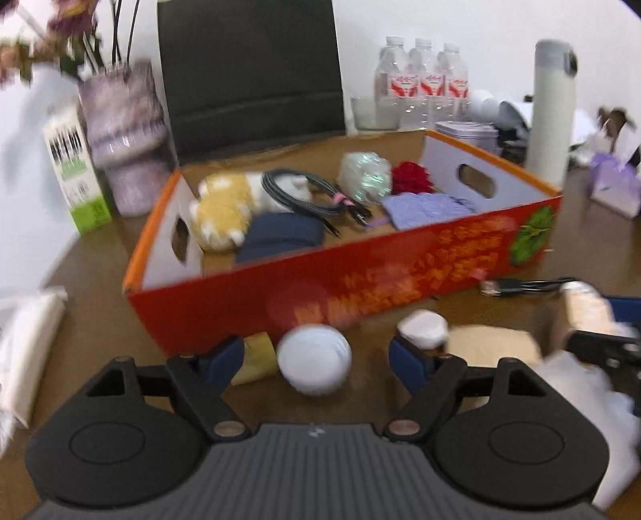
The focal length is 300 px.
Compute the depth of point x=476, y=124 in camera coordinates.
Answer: 44.7 centimeters
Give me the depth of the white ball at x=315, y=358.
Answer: 14.9 centimeters
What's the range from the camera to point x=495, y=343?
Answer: 15.5 centimeters
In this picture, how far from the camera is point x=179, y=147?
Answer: 37.3 centimeters
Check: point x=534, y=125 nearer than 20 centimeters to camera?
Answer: no
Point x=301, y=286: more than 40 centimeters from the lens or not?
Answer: no
